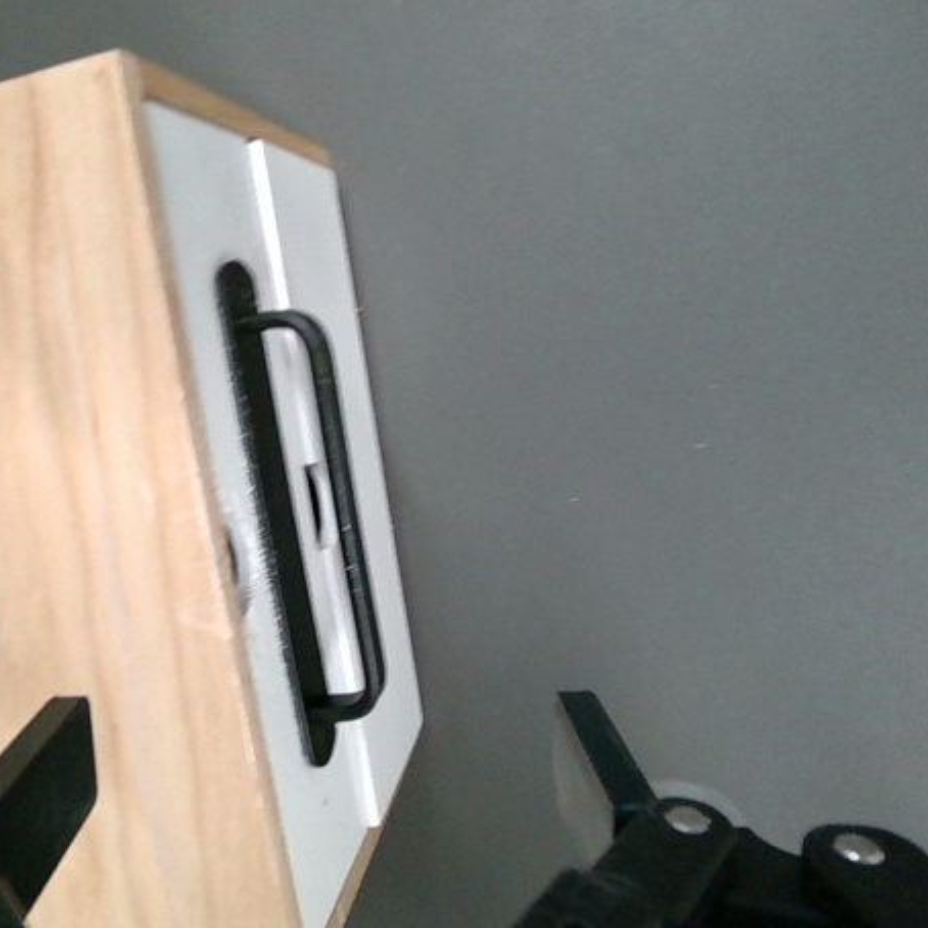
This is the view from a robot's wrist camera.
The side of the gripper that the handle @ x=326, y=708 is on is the left.
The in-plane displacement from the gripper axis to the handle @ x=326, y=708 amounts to 1.1 cm left and 5.9 cm down.
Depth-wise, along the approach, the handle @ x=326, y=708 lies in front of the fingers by 15.5 cm.
